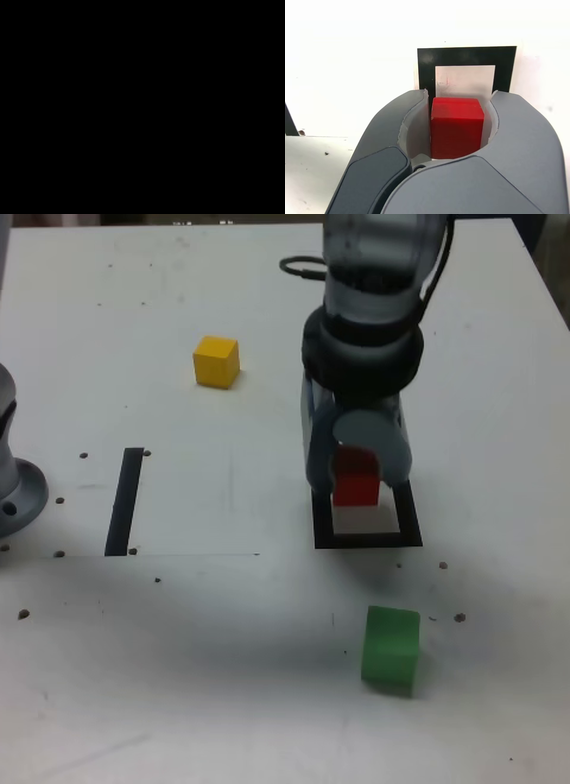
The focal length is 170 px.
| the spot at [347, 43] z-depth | 179 mm |
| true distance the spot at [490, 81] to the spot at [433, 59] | 64 mm |
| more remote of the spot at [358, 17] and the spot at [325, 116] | The spot at [325, 116] |
